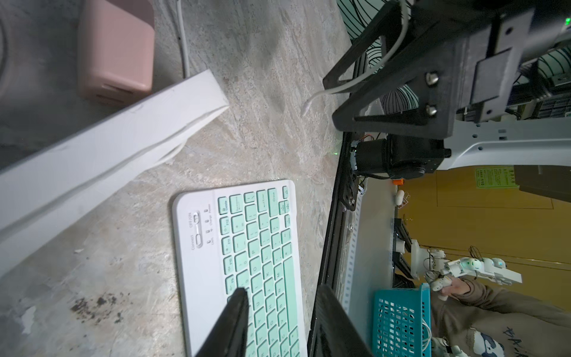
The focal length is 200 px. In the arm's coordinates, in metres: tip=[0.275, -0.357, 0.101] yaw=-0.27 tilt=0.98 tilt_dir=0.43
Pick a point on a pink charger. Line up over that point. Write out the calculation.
Pink charger: at (116, 36)
Where the gripper would land: (193, 259)
Gap right in the image ≈ -0.059 m
Gap up in the image ≈ 0.120 m
Image right, in the arm's axes = (cos(yaw), sin(yaw)) = (cos(-0.27), sin(-0.27)) = (0.964, -0.267)
Image up, in the arm's axes = (-sin(yaw), cos(yaw)) = (0.267, 0.964)
Move = gap right × image right + gap up × image up = -0.059 × (0.964, -0.267) + 0.120 × (0.267, 0.964) = (-0.025, 0.131) m
New position = tip + move = (0.275, -0.357) + (-0.025, 0.131) = (0.250, -0.226) m
Length of the move = √((-0.025)² + 0.131²) = 0.133 m
Lined up to begin with (within 0.02 m)? 0.133 ≥ 0.02, so no
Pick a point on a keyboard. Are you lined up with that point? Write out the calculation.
Keyboard: at (235, 225)
Where the gripper would land: (193, 259)
Gap right in the image ≈ 0.038 m
Gap up in the image ≈ 0.022 m
Image right, in the arm's axes = (cos(yaw), sin(yaw)) = (cos(-0.27), sin(-0.27)) = (0.964, -0.267)
Image up, in the arm's axes = (-sin(yaw), cos(yaw)) = (0.267, 0.964)
Move = gap right × image right + gap up × image up = 0.038 × (0.964, -0.267) + 0.022 × (0.267, 0.964) = (0.043, 0.011) m
New position = tip + move = (0.275, -0.357) + (0.043, 0.011) = (0.318, -0.346) m
Length of the move = √(0.043² + 0.011²) = 0.044 m
Lined up (within 0.02 m)? 0.044 ≥ 0.02, so no
